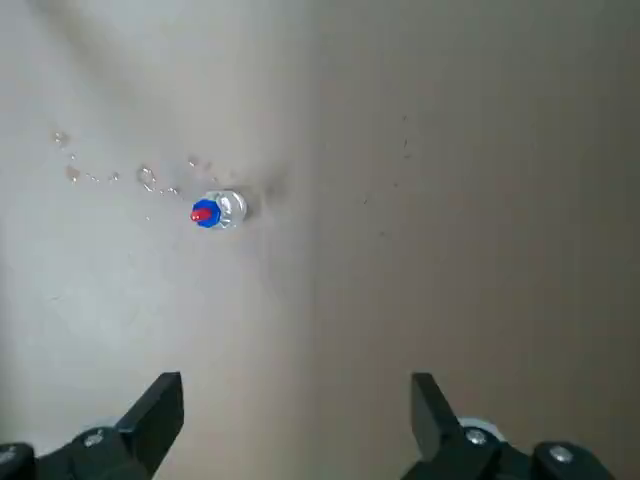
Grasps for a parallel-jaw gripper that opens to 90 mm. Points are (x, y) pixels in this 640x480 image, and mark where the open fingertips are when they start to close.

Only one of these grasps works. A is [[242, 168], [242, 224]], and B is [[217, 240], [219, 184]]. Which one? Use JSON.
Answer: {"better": "B", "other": "misses"}

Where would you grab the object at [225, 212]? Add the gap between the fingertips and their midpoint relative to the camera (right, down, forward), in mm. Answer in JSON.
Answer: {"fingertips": [[210, 190], [218, 233]], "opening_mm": 57, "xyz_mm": [-140, -39, 506]}

